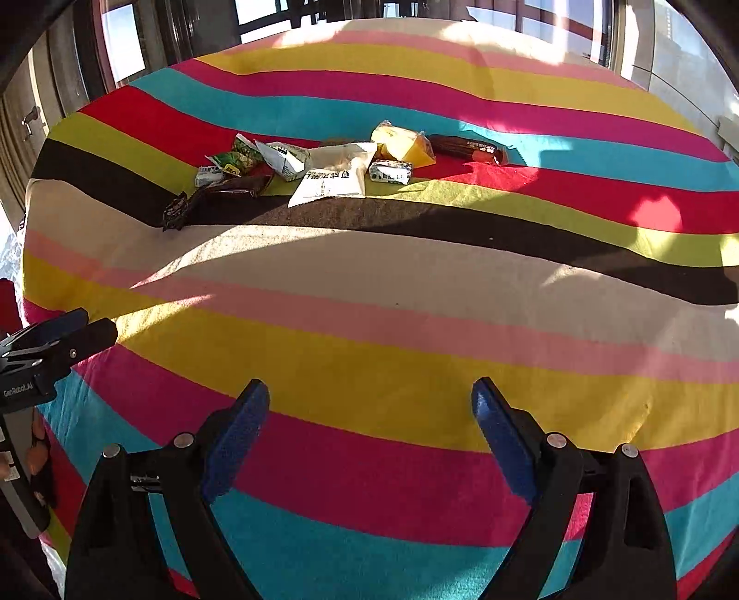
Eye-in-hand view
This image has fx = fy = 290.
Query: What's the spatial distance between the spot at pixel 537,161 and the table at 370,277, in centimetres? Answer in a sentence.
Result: Measured point to point, the spot at pixel 537,161 and the table at 370,277 are 25.3 cm apart.
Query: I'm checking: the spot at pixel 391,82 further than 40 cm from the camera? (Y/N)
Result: N
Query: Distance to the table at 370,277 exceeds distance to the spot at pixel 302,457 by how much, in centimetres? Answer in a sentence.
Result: The table at 370,277 is more remote from the camera than the spot at pixel 302,457 by 5.8 cm.
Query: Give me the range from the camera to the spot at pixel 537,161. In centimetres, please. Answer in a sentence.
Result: The photo places the spot at pixel 537,161 at a depth of 24.9 cm.
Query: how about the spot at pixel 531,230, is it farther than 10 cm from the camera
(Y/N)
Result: Y
